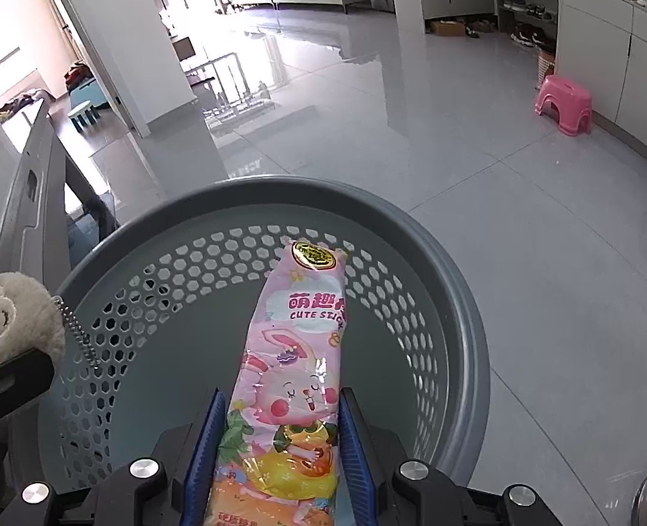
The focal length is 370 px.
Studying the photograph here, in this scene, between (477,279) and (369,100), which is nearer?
(477,279)

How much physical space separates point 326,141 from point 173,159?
2.676 feet

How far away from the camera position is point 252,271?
28.2 centimetres

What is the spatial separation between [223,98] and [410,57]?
1352 mm

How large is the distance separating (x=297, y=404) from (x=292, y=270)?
2.35 inches

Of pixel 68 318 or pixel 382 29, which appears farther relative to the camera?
pixel 382 29

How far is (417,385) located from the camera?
207mm

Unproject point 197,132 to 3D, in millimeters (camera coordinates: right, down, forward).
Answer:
(-703, -779, 1956)

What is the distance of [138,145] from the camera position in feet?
6.749

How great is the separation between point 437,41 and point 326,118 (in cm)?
165.9

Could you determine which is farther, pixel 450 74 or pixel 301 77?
pixel 301 77

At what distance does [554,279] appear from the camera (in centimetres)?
99.2

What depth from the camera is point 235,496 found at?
0.080m

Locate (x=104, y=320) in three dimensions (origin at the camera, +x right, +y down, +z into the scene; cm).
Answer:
(-15.9, 3.8, 23.0)

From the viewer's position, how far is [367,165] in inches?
57.65

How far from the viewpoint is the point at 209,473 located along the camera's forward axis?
81 mm

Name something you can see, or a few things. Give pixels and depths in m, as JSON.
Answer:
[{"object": "snack packet", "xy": [292, 387], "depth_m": 0.110}, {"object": "basket", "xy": [170, 292], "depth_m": 0.273}, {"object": "plush toy", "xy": [4, 328], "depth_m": 0.103}]

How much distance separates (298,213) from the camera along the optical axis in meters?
0.242
